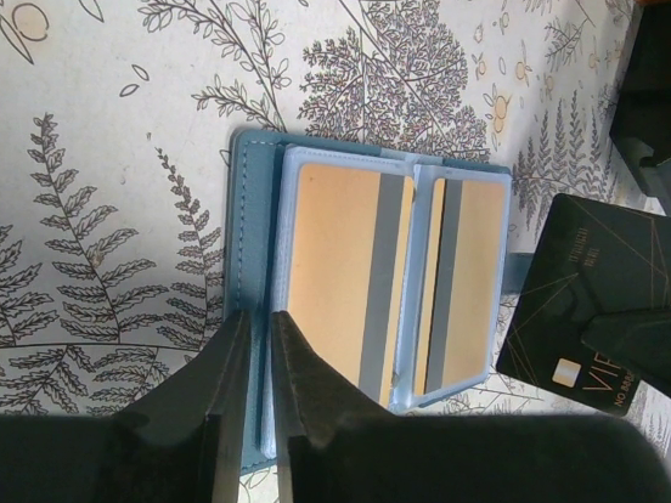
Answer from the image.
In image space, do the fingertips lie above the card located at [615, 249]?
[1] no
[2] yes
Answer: 1
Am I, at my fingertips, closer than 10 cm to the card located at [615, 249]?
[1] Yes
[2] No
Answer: 2
